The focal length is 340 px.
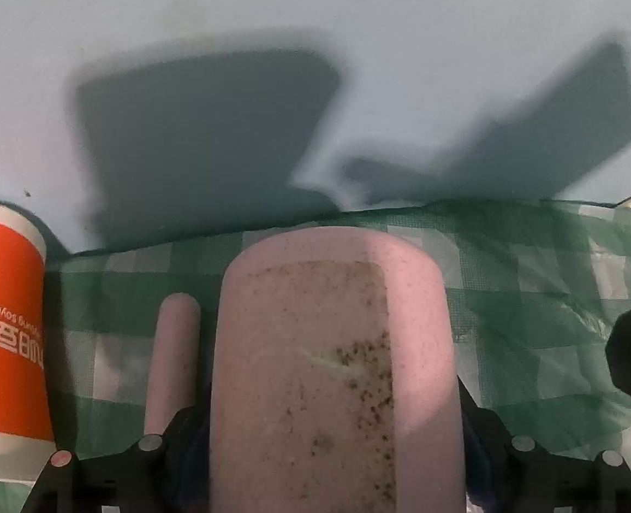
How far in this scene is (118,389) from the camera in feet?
0.388

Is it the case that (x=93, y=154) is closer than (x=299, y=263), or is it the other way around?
(x=299, y=263)

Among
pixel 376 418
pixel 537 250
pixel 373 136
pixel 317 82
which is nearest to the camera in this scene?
pixel 376 418

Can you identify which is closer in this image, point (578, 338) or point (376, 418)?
point (376, 418)

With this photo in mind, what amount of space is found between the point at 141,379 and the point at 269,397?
0.091 metres

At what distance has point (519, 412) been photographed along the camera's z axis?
11.9 cm

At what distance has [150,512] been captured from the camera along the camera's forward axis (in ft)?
0.155

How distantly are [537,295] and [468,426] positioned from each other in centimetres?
10.2

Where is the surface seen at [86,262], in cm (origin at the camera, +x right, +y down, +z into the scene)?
(-11.6, 0.0, 14.2)

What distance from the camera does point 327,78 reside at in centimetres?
9.1

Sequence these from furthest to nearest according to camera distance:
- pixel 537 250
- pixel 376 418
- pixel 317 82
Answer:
pixel 537 250 > pixel 317 82 > pixel 376 418

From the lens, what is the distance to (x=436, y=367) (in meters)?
0.072

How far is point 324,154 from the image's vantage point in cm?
12.3

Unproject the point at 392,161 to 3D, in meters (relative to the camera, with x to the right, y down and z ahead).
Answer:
(0.031, -0.039, 0.131)

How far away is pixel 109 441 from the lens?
10.8cm

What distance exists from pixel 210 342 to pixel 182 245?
48mm

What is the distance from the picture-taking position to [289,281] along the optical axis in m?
0.073

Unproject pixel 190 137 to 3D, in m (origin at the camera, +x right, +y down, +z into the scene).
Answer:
(-0.042, -0.041, 0.103)

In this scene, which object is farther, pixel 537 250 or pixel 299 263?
pixel 537 250

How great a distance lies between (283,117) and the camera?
0.103 metres

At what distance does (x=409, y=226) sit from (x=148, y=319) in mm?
126

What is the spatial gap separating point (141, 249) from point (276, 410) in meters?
0.120
